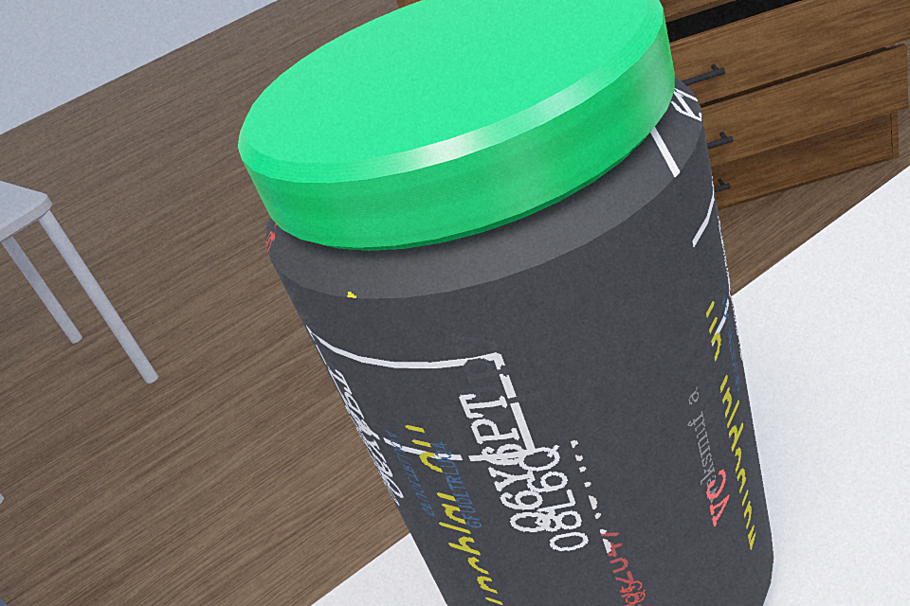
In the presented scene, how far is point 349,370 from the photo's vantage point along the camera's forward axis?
0.488ft

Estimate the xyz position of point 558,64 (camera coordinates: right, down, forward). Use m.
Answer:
(0.015, -0.034, 0.128)

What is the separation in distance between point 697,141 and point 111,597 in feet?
4.999

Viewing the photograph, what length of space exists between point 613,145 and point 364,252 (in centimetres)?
3.9

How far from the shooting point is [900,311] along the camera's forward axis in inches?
10.23

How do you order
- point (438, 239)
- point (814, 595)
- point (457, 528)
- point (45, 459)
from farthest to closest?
point (45, 459)
point (814, 595)
point (457, 528)
point (438, 239)

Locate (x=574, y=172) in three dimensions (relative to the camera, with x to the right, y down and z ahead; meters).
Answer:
(0.017, -0.018, 0.124)

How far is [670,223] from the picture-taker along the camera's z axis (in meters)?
0.134

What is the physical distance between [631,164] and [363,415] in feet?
0.209

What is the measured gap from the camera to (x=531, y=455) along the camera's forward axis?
0.145m

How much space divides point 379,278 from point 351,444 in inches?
57.98

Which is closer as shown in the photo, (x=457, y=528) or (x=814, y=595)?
(x=457, y=528)

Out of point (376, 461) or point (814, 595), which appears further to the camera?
point (814, 595)

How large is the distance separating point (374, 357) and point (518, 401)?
0.077 feet

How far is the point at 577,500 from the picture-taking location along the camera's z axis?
0.495ft

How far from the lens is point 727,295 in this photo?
159 millimetres

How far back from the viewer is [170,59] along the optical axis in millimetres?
4163

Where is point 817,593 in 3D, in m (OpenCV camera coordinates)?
(0.080, 0.064, 0.199)

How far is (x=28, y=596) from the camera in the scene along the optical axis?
1.514m

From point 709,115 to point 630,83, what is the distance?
1.560 m

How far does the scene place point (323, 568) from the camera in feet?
4.464

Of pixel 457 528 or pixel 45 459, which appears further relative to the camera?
pixel 45 459

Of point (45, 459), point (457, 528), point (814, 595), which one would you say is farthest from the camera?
point (45, 459)
